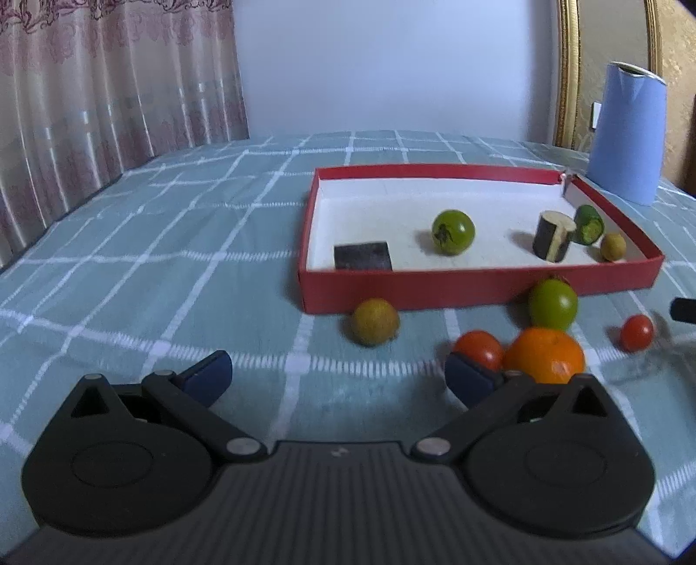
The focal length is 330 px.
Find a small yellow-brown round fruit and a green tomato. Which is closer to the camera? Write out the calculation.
Small yellow-brown round fruit: pixel (375, 322), depth ≈ 16.6 cm
Green tomato: pixel (453, 228), depth ≈ 22.5 cm
Comparison: 16.6 < 22.5
Closer: small yellow-brown round fruit
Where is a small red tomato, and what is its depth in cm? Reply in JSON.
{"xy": [479, 346], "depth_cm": 14.5}
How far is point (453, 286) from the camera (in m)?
0.18
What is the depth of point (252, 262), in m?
0.25
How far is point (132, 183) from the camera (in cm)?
48.9
